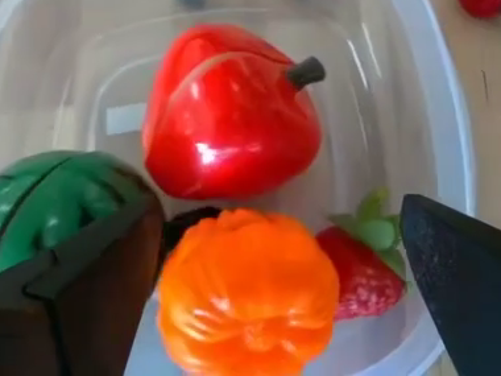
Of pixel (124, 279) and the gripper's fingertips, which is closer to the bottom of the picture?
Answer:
Pixel (124, 279) is nearer the bottom of the picture than the gripper's fingertips.
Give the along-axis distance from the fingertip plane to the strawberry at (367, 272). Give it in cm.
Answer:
I'd say 1.4 cm.
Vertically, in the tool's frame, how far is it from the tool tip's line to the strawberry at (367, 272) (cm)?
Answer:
You need 2.7 cm down.
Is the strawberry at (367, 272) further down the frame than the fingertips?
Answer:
Yes.
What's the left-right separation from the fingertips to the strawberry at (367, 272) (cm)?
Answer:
Something like 2.6 cm to the right.
